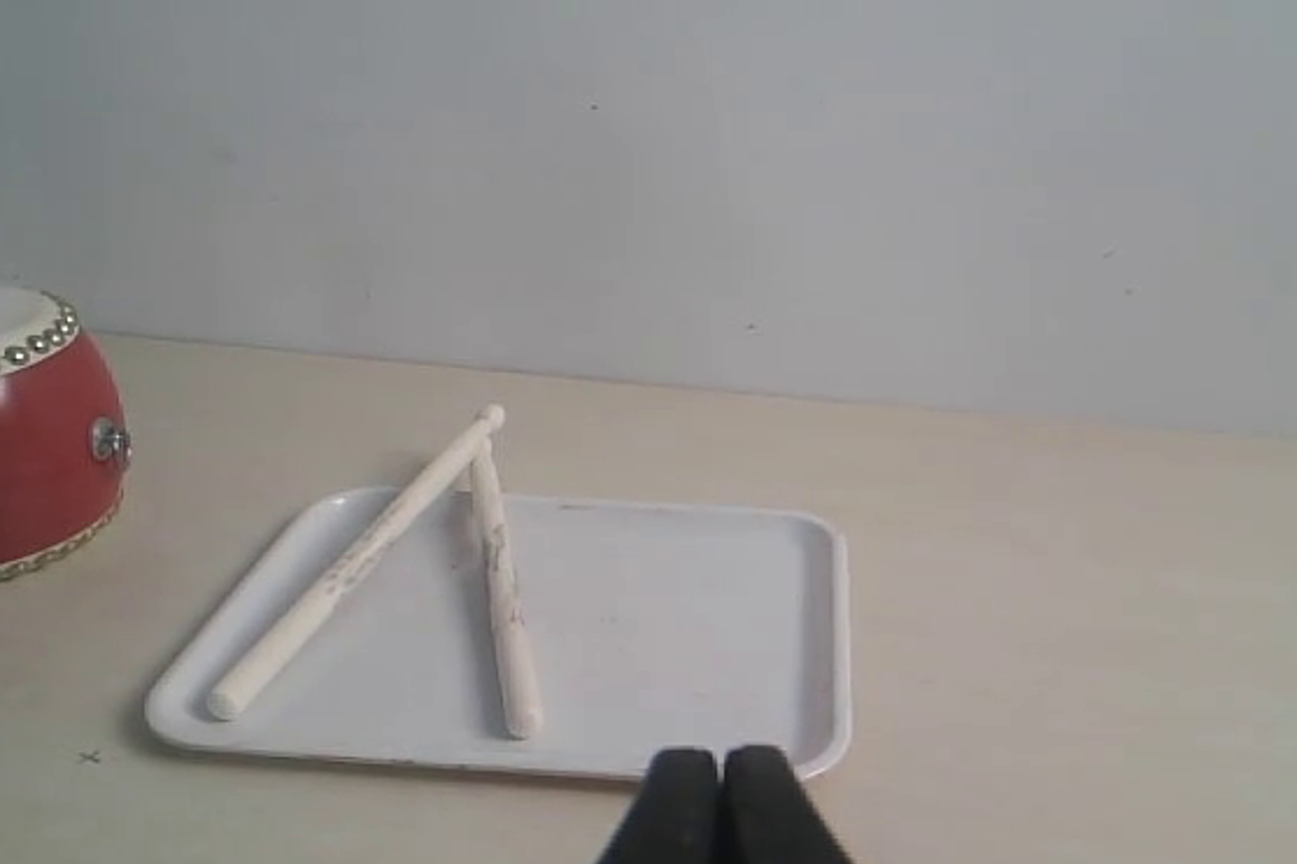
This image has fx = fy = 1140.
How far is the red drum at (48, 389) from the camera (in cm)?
51.4
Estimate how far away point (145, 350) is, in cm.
76.3
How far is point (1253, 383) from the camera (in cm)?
64.8
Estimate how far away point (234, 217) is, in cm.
72.2
